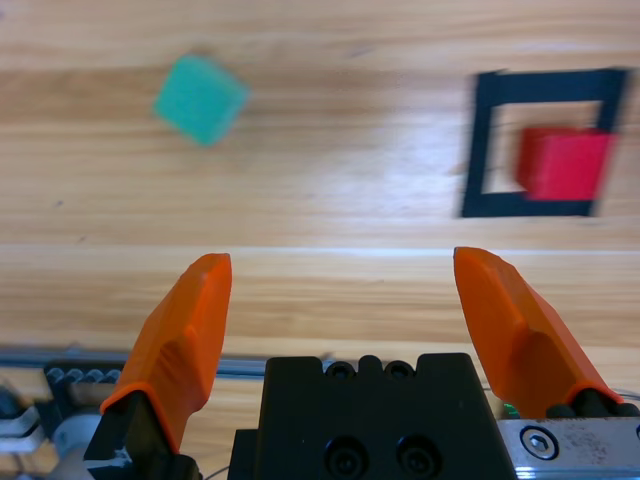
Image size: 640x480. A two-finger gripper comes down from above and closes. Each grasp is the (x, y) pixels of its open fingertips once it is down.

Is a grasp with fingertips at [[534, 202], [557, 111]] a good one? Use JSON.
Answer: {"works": true}

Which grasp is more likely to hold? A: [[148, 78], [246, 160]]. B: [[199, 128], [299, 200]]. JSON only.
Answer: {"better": "A", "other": "finger_hits_object"}

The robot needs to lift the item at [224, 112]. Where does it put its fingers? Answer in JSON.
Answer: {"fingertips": [[158, 55], [261, 141]]}

